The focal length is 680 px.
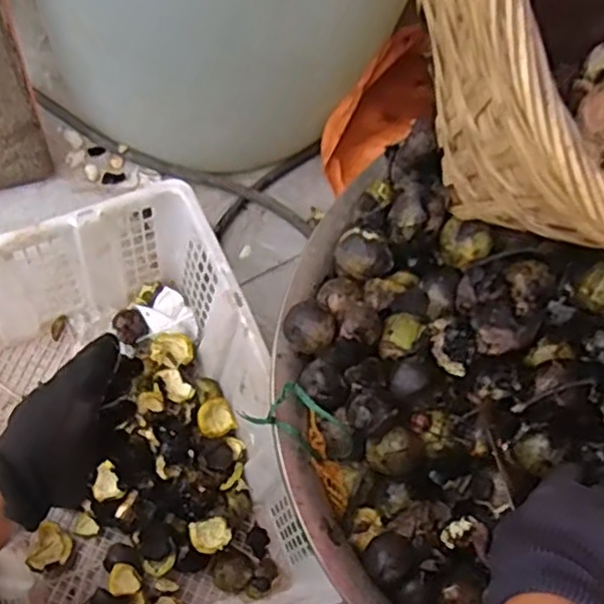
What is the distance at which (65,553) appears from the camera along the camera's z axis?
0.706 metres

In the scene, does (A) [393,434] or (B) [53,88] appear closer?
(A) [393,434]

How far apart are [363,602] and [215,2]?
0.574m

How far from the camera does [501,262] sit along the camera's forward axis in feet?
2.238

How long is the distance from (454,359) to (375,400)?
0.273ft

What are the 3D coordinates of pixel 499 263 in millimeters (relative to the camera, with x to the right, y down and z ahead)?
(168, -22, 682)

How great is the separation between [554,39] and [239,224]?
388 millimetres

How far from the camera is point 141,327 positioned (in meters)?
0.821

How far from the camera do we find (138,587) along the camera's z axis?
691 millimetres

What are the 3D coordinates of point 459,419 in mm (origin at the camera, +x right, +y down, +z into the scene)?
(135, 112, 633)

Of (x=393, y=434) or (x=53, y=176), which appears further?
(x=53, y=176)

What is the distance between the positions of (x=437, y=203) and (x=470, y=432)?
20.7cm

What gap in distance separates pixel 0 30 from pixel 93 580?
0.609 meters

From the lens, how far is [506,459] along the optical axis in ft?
1.895

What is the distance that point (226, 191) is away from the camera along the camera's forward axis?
3.129 feet

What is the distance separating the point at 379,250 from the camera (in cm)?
69.2

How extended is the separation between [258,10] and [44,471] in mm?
521

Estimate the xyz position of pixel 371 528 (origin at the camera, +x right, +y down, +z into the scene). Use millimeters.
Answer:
(67, 220, 643)

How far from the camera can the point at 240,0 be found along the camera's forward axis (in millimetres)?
729

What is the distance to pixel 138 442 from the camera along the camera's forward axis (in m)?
0.740
